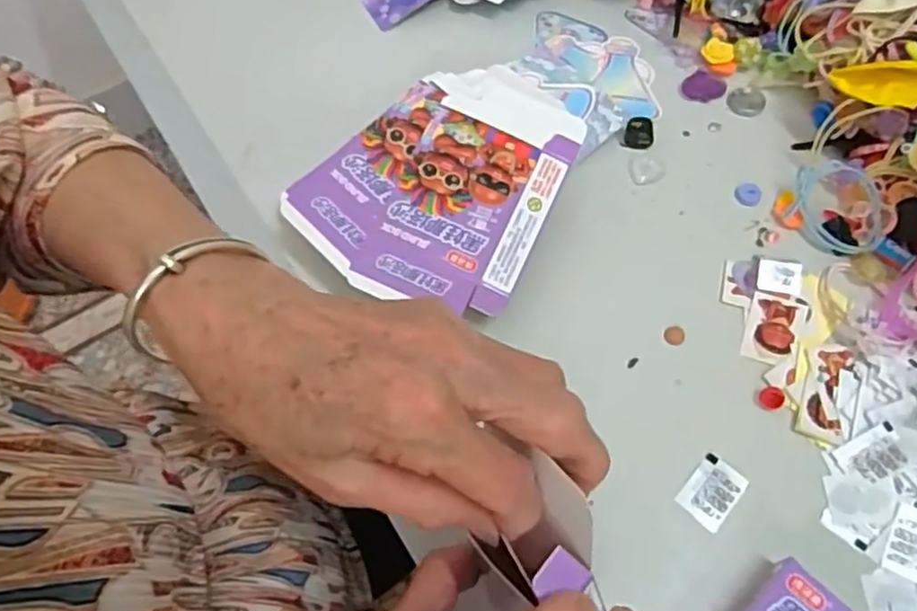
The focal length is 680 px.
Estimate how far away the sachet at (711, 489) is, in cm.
33.7
